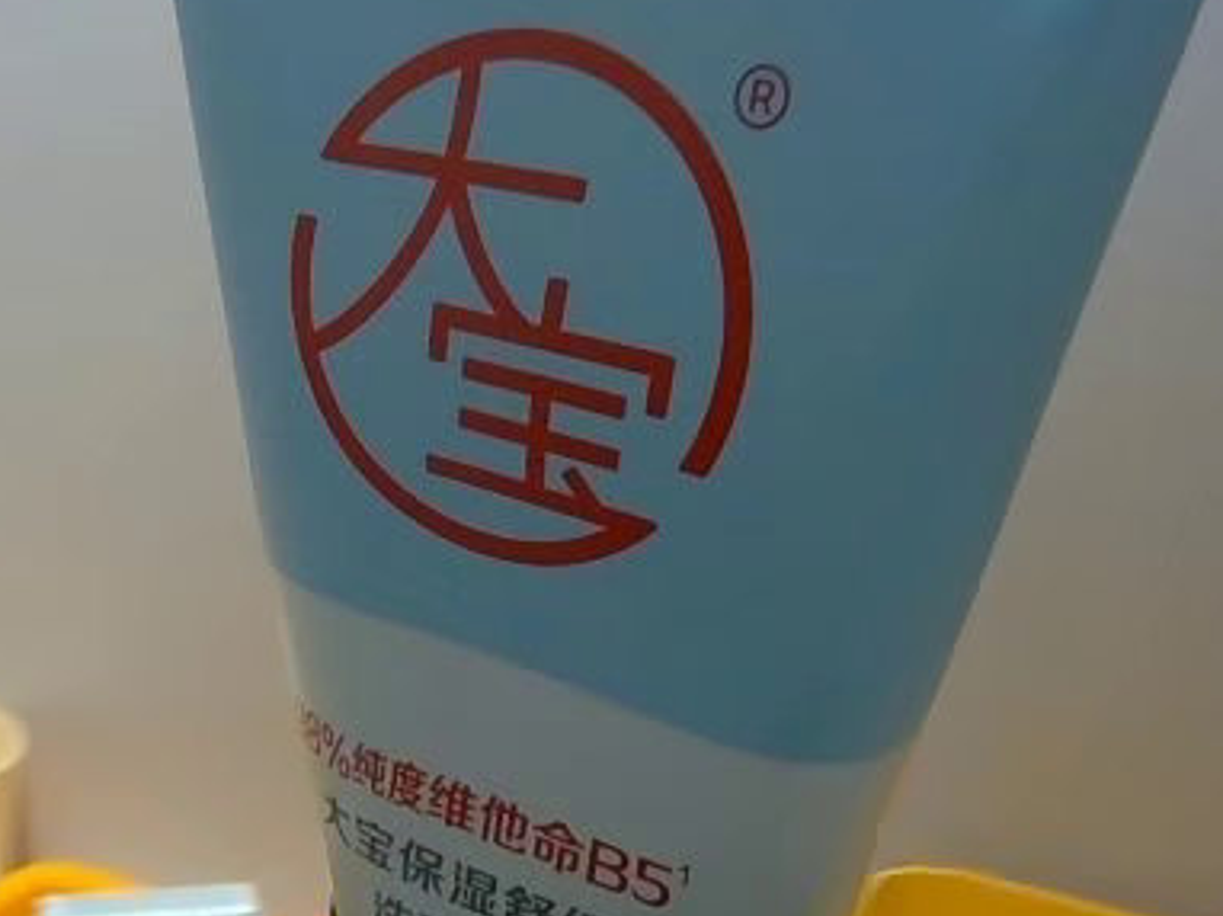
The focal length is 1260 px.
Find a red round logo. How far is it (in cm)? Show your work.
Position in the image: (520, 488)
Endpoints: (521, 30), (521, 562)
Span in the image = 562 - 30 = 532 px
Physical span ≈ 3.5 cm
Distance from the camera = focal length · physical span / span in the image = 1260 · 3.5 / 532 = 8.3 cm
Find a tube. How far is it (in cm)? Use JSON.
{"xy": [664, 193], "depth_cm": 7.4}
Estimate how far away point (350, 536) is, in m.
0.096
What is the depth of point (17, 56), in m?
0.460
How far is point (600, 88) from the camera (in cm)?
7.2
